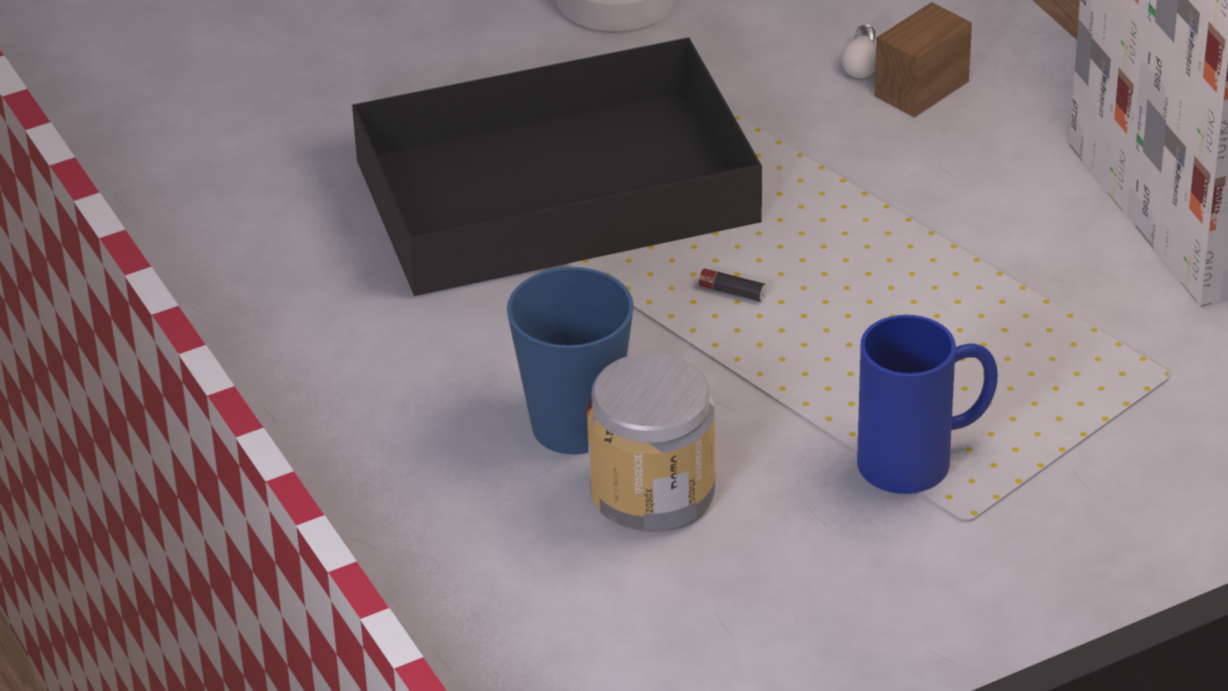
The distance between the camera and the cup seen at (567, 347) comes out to 2.43 metres.
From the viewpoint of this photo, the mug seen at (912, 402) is 2.41 metres away.
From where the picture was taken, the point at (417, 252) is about 2.62 metres away.
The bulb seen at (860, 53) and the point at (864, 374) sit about 0.48 metres from each other.
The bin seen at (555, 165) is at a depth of 2.76 metres.
